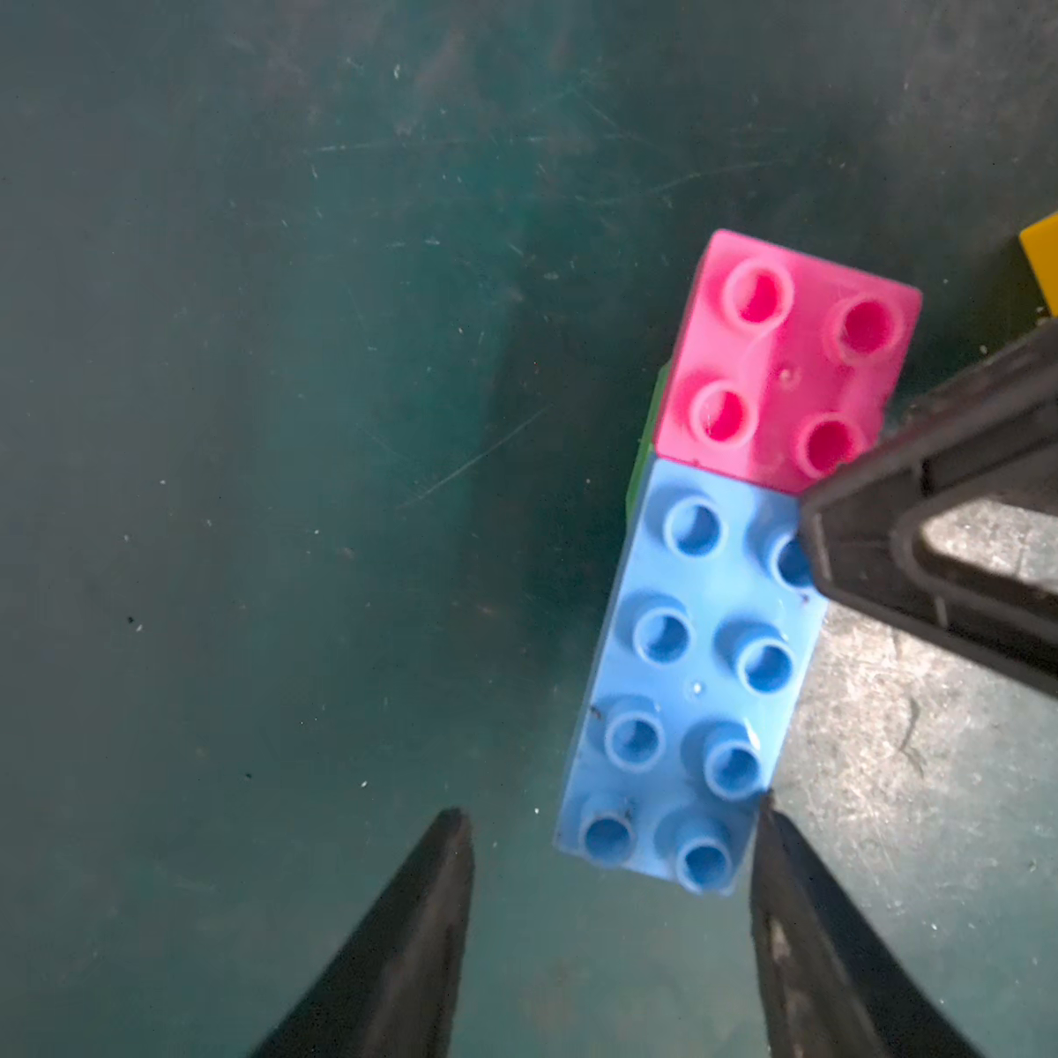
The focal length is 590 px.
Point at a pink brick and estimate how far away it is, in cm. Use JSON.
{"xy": [798, 328], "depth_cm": 9.2}
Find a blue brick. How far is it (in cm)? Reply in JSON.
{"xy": [716, 607], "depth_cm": 9.6}
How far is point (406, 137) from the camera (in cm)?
13.3
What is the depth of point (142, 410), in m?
0.144
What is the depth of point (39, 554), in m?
0.151
